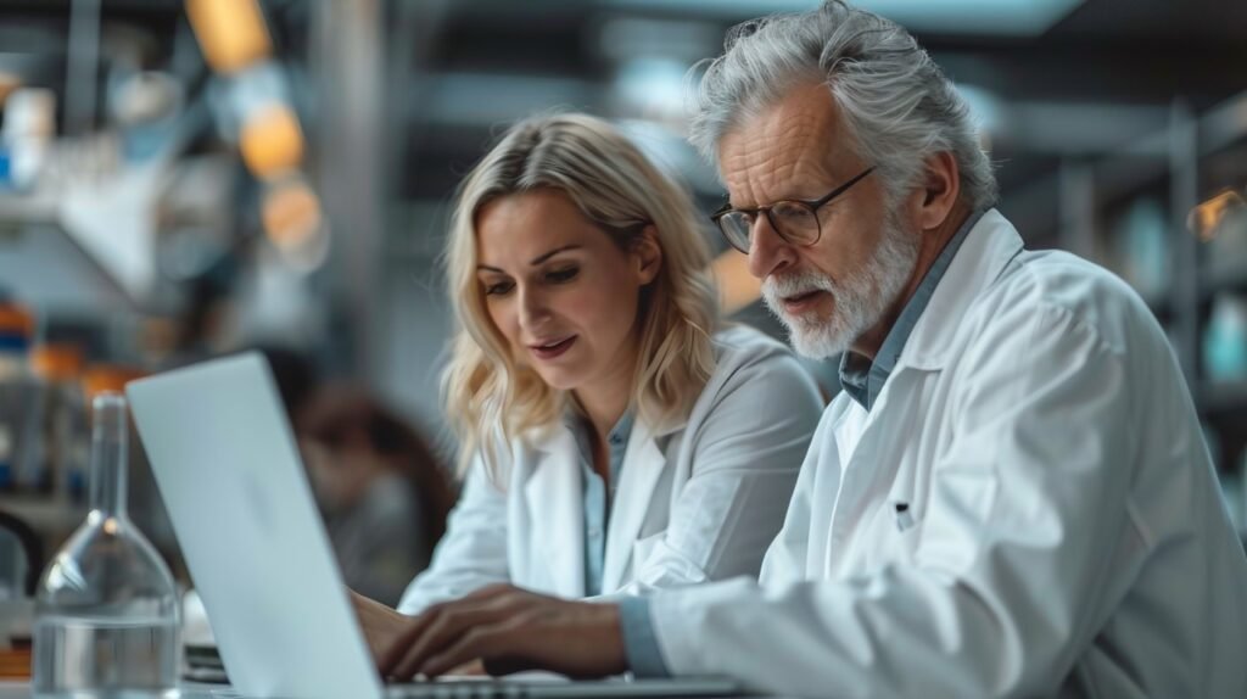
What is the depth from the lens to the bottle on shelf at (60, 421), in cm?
312.7
